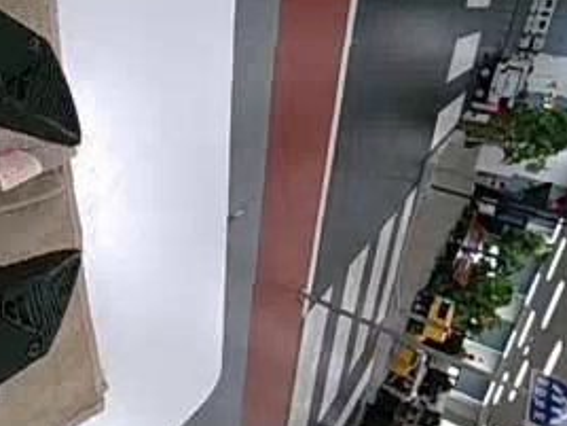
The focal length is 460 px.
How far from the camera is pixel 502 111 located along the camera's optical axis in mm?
8518

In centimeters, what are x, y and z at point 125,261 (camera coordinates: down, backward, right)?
(4.6, -42.2, -15.0)

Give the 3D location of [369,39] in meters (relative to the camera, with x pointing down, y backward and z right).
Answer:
(-1.196, -3.179, 0.580)

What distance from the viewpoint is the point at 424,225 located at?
760.0cm

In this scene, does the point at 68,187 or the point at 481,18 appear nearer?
the point at 68,187

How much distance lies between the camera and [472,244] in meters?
11.609

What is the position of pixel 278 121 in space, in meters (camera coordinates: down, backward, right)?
(-0.480, -2.410, -0.035)

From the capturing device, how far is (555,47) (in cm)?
1142.9

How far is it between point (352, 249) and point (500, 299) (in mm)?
7270

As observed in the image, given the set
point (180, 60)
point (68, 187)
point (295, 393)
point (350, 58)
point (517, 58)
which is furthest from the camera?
point (517, 58)

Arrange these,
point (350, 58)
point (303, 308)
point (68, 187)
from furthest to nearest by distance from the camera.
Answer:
point (303, 308) > point (350, 58) > point (68, 187)

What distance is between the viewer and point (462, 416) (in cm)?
1125.6

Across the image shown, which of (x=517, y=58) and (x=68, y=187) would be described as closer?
(x=68, y=187)

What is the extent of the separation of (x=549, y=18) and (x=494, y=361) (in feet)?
27.728

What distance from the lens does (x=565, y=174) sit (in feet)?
37.767

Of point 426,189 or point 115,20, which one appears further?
point 426,189

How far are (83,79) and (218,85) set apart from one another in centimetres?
17.1

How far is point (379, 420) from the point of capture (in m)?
8.423

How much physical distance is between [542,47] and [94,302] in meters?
13.478

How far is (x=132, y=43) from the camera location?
0.348 m

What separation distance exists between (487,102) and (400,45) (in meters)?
5.291

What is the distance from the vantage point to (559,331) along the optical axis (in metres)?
8.613

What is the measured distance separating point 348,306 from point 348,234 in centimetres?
111.5
